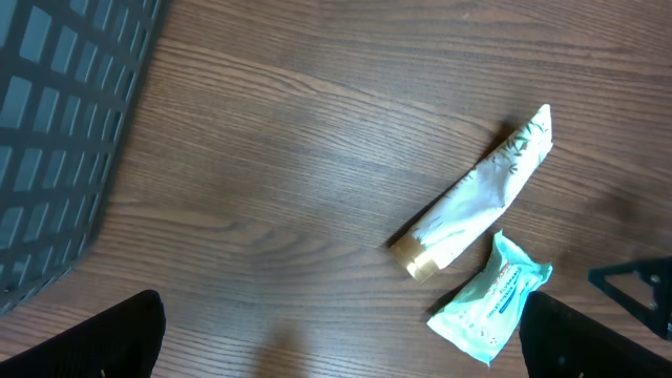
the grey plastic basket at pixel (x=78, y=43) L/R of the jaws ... Left.
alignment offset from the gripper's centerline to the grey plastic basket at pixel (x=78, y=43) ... Left 16 centimeters / up 6 centimeters.
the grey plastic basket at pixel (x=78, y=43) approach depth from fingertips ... 16 centimeters.
